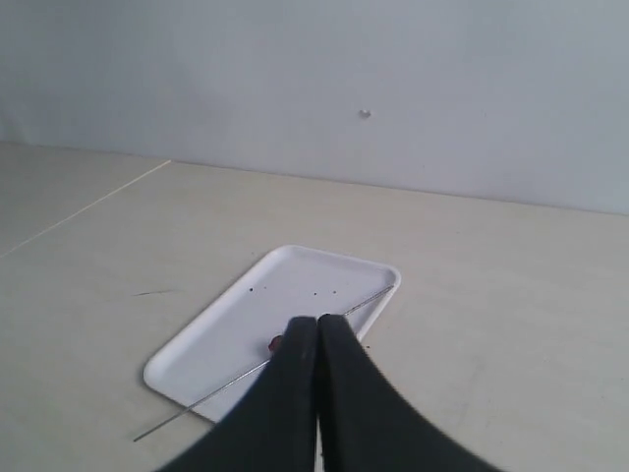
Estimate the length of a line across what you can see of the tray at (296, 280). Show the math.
True size ≈ 28.9 cm
Edges: (152, 357), (389, 266)
Size in pixels = √((389 − 152)² + (357 − 266)²) = 254 px
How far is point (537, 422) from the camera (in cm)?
39.4
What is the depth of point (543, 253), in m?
0.578
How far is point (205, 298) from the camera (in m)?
0.620
